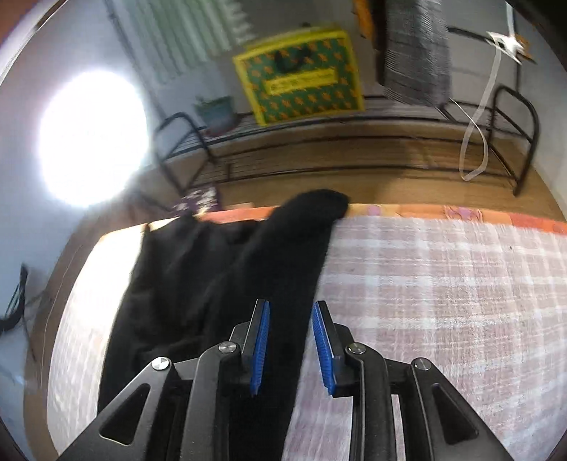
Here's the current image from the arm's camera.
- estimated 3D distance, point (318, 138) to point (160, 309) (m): 0.99
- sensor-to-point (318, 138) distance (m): 0.99
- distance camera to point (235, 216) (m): 0.31
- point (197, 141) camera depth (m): 0.85
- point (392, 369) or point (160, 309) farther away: point (160, 309)
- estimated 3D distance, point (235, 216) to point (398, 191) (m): 0.62
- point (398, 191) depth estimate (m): 0.70
